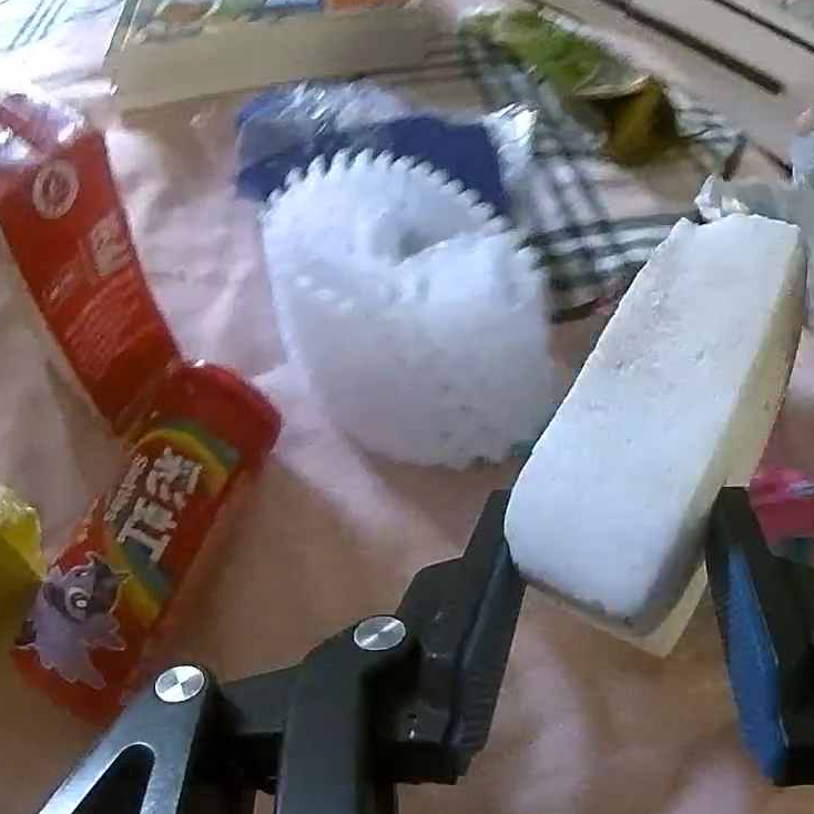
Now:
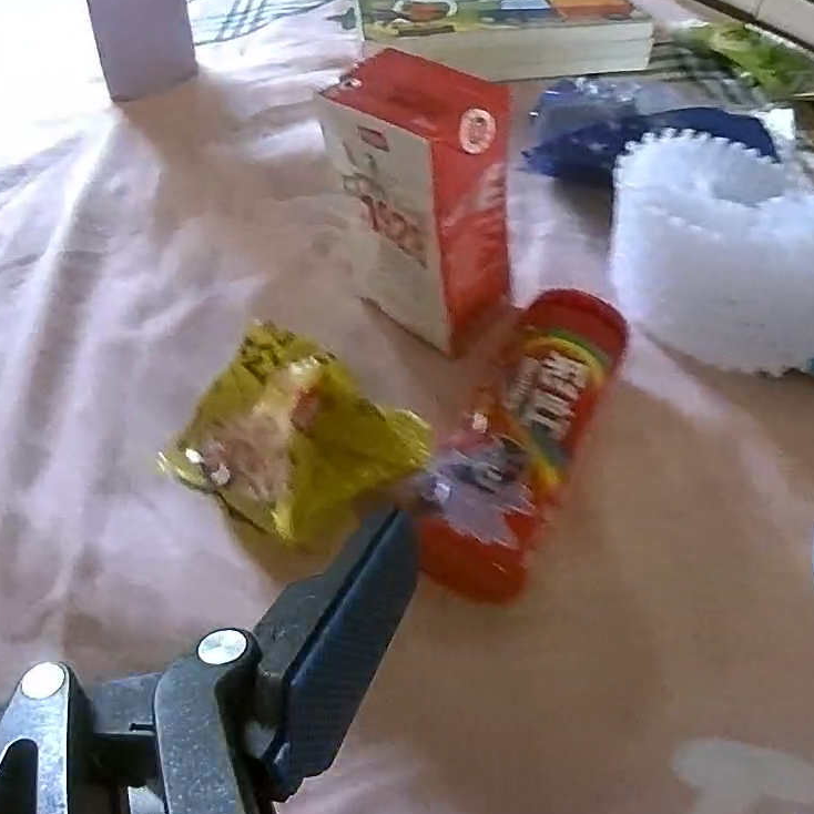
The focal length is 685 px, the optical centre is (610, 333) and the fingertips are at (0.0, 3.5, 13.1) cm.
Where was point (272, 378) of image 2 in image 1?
out of view
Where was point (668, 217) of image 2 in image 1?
[296, 278]
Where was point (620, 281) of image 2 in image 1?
[289, 345]
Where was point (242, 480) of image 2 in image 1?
out of view
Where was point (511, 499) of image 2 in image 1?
[99, 633]
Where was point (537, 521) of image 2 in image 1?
[132, 658]
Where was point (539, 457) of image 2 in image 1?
[133, 582]
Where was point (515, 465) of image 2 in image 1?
[105, 591]
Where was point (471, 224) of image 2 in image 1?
[98, 289]
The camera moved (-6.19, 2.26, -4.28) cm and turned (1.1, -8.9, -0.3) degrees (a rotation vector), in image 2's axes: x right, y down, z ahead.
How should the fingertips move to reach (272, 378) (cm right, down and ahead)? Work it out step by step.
Same point in image 1: out of view, so can't triangulate
Depth ≈ 15.2 cm
Right of the camera ≈ -8.2 cm
Down from the camera ≈ 1.1 cm
Offset = (right, down, depth) − fingertips = (-8.2, 1.1, 15.2) − (0.0, 3.5, 13.1) = (-8.2, -2.4, 2.1) cm
Would the fingertips close on that exact spot? no
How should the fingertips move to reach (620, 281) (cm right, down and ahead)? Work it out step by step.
Same point in image 1: (289, 345)
Lens distortion: too large to triangulate
Depth ≈ 22.2 cm
Right of the camera = (x − centre x) × depth / focal length = (620 − 610) × 22.2 / 685 = 0.3 cm
Down from the camera = (y − centre y) × depth / focal length = (281 − 333) × 22.2 / 685 = -1.7 cm
Offset = (right, down, depth) − fingertips = (0.3, -1.7, 22.2) − (0.0, 3.5, 13.1) = (0.3, -5.2, 9.1) cm
Would the fingertips close on that exact spot? no
